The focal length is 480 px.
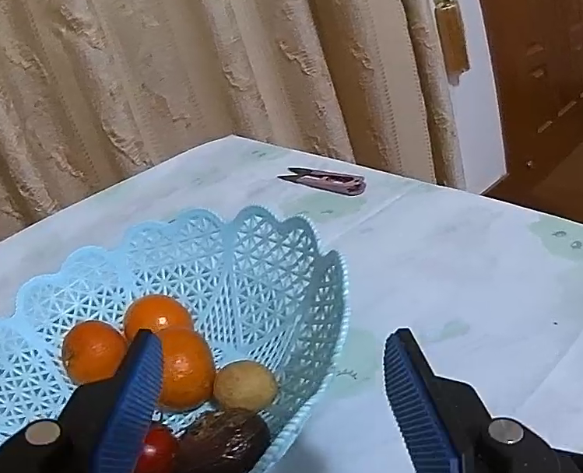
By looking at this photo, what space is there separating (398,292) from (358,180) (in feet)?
0.463

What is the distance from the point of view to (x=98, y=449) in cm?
7.5

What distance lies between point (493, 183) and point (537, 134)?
322 millimetres

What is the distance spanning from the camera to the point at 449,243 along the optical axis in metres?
0.277

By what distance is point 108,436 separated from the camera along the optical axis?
0.080 meters

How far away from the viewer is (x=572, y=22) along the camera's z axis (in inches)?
61.11

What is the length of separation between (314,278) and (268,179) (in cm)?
23.7

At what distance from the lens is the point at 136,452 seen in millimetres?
91

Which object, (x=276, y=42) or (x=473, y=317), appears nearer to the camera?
(x=473, y=317)

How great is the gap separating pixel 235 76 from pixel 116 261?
0.561m

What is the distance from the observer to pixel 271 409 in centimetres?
19.3

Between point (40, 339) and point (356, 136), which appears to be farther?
point (356, 136)

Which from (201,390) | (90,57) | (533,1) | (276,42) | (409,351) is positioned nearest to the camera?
(409,351)

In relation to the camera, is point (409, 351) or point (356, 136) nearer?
point (409, 351)

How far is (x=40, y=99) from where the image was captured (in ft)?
2.204

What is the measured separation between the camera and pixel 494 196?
146.9 cm

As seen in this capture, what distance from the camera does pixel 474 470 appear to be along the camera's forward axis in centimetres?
7.1

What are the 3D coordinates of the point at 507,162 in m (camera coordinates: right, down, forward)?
(0.720, -0.239, 1.468)

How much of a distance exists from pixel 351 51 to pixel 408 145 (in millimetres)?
225

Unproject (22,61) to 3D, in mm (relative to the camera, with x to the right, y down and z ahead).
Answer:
(-425, -276, 637)

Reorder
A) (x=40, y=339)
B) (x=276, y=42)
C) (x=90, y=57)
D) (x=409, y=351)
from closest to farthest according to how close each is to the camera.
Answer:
(x=409, y=351) < (x=40, y=339) < (x=90, y=57) < (x=276, y=42)

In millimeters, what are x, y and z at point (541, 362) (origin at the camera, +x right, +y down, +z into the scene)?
(107, 54, 179)

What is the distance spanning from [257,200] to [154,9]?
1.681 feet
